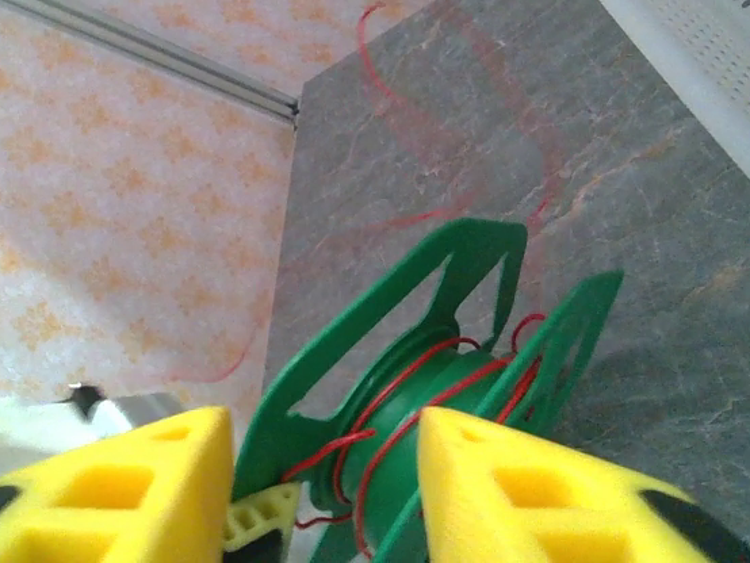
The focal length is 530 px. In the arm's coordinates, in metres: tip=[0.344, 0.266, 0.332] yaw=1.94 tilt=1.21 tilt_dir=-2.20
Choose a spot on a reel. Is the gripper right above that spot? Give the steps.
Reel: pixel (429, 320)
Going straight down, the gripper lands: right of the image
Offset right in the image ≈ -0.107 m
Offset up in the image ≈ 0.070 m
Image right, in the arm's axes = (cos(yaw), sin(yaw)) = (cos(1.94), sin(1.94)) = (-0.361, 0.933)
Image up, in the arm's axes = (-sin(yaw), cos(yaw)) = (-0.933, -0.361)
Move = offset right · image right + offset up · image up = -0.107 · (-0.361, 0.933) + 0.070 · (-0.933, -0.361) = (-0.027, -0.125) m
New position = tip + move = (0.344, 0.266) + (-0.027, -0.125) = (0.317, 0.141) m
Length of the move = √((-0.027)² + (-0.125)²) = 0.128 m
Lined up (within 0.02 m)? 0.128 ≥ 0.02, so no
